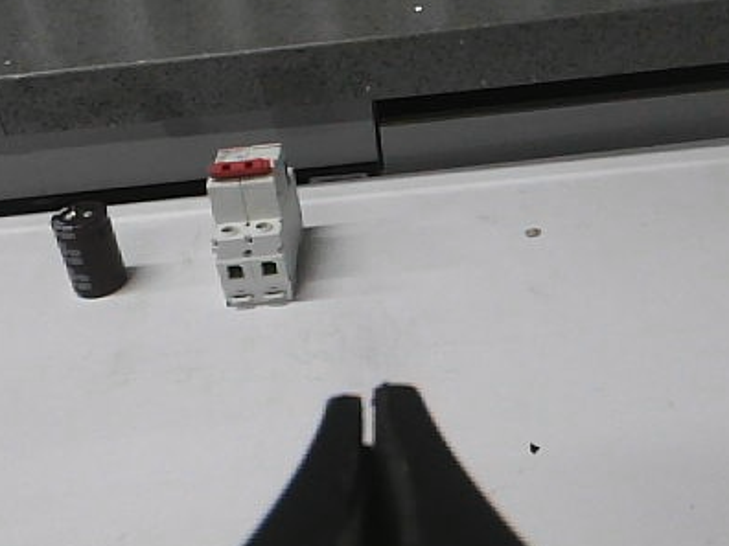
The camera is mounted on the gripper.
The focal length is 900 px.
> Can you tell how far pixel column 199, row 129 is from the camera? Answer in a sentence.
Pixel column 199, row 129 has a depth from the camera of 22.2 inches.
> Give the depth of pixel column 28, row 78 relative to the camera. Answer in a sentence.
Pixel column 28, row 78 appears at a camera distance of 21.2 inches.
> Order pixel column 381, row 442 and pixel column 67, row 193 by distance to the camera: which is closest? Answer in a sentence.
Of pixel column 67, row 193 and pixel column 381, row 442, the one nearer the lens is pixel column 381, row 442.
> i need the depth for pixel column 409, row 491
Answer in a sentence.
The depth of pixel column 409, row 491 is 3.5 inches.
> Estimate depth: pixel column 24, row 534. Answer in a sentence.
The camera is separated from pixel column 24, row 534 by 14.1 inches.
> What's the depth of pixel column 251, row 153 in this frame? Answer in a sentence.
The distance from the camera to pixel column 251, row 153 is 18.6 inches.
